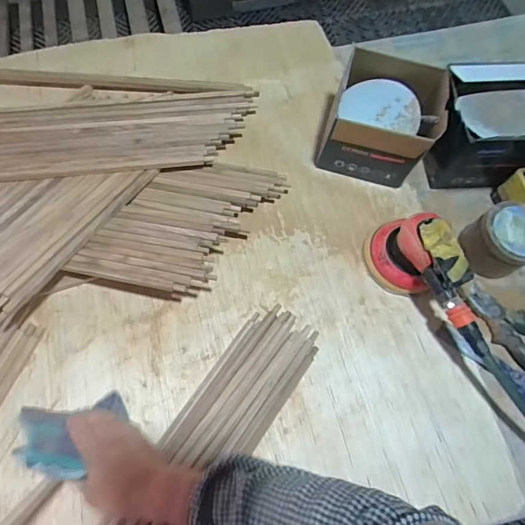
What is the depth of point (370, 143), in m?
0.55
